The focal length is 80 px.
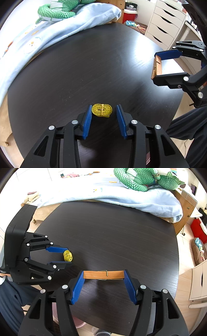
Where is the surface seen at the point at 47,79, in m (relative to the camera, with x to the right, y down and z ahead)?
(-0.135, -0.021, 0.152)

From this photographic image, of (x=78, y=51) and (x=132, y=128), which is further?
(x=78, y=51)

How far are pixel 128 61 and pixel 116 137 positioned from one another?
0.517 feet

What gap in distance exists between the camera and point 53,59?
0.18 metres

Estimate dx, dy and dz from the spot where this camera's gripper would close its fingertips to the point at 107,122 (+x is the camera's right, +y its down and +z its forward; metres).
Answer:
(0.005, 0.021, -0.012)

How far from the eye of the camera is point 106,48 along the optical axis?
191mm

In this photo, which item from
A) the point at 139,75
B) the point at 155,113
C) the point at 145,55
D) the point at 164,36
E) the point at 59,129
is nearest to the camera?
the point at 59,129

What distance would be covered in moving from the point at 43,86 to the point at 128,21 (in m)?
1.37

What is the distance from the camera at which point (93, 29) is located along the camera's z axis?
0.24 metres

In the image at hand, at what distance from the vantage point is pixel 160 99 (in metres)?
0.14

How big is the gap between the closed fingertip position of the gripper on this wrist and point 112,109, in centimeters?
1.4

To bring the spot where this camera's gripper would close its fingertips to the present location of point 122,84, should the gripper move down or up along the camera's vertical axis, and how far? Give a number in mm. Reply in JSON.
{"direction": "up", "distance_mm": 40}

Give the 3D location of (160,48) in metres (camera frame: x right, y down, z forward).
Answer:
(0.203, -0.141, 0.210)

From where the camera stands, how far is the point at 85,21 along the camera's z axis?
0.23 meters

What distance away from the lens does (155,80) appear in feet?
0.31

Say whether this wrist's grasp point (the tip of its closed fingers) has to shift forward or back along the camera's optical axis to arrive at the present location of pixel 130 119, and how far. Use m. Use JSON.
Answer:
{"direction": "back", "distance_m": 0.044}

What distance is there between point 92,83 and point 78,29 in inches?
9.23

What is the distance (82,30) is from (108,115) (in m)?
0.31

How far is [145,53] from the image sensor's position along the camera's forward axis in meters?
0.19

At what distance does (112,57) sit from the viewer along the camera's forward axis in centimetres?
17.7

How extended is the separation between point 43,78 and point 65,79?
66mm

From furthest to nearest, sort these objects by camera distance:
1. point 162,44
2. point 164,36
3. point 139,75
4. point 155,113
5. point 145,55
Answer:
point 162,44 > point 164,36 > point 145,55 > point 139,75 > point 155,113

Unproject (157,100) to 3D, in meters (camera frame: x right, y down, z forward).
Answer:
(0.109, 0.026, 0.135)

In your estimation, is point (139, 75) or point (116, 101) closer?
point (116, 101)

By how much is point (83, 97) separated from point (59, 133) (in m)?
0.08

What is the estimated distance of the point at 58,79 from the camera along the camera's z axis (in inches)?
5.93

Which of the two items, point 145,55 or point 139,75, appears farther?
point 145,55
